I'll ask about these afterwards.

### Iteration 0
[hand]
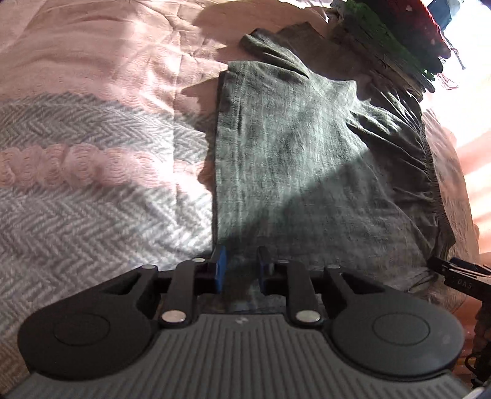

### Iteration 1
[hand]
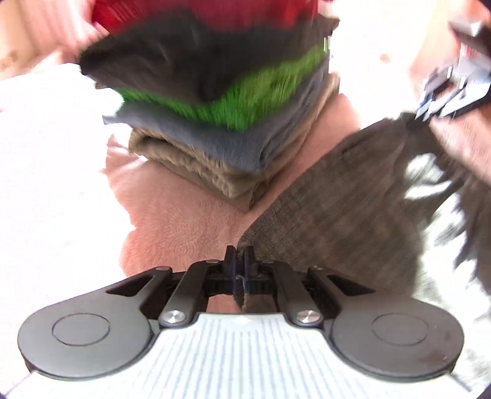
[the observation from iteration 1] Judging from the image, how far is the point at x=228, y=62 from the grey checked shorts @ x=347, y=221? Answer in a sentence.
The grey checked shorts @ x=347, y=221 lie at a distance from the point at x=228, y=62 of about 17.9 cm.
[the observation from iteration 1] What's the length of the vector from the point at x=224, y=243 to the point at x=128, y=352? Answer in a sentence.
The estimated distance from the point at x=128, y=352 to the point at x=224, y=243 is 17.9 cm.
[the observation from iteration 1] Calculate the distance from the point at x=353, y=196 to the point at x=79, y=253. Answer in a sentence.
The straight-line distance between the point at x=353, y=196 and the point at x=79, y=253 is 30.2 cm.
